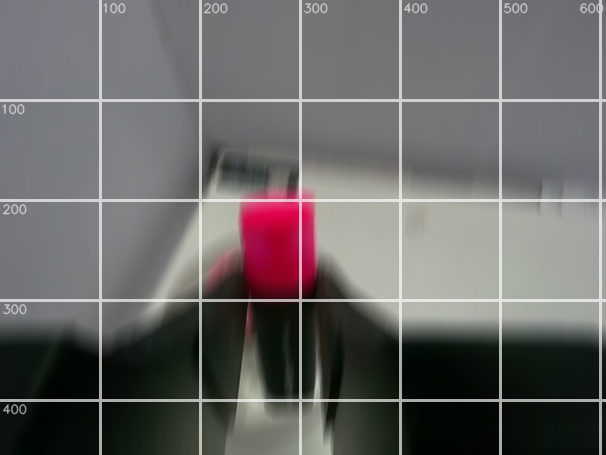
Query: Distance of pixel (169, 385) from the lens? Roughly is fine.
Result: 0.06 m
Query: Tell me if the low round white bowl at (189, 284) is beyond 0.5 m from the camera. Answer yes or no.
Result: no
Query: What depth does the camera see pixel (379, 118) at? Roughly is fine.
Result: 0.44 m
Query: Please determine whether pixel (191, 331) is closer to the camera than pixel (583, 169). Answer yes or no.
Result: yes
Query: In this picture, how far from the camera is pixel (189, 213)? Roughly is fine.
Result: 0.52 m
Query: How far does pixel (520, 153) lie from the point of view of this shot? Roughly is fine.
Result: 0.43 m
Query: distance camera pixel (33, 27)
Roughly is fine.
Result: 0.27 m
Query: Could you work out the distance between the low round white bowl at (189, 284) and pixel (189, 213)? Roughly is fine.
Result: 0.22 m
